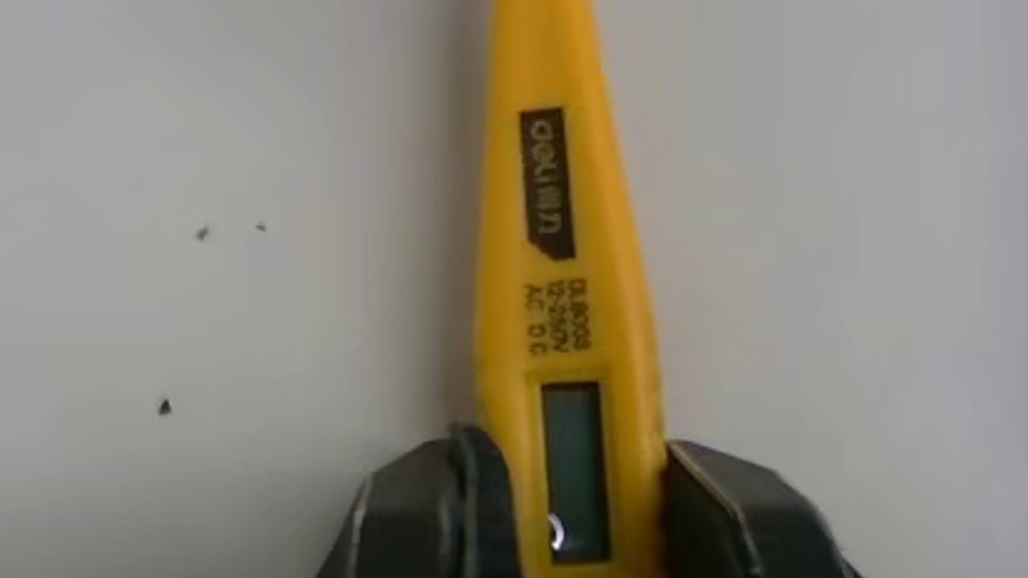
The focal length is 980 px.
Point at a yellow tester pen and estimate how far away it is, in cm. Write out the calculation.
Position in the image: (562, 209)
Edges: (484, 406), (659, 391)
Size in pixels = sqrt((659 - 484)^2 + (406 - 391)^2) = 176 px
Real size ≈ 1.7 cm
Distance = focal length * real size / size in pixels = 980 * 1.7 / 176 = 9.5 cm
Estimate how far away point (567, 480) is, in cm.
9.2
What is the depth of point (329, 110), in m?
0.096
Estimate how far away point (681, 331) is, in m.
0.093
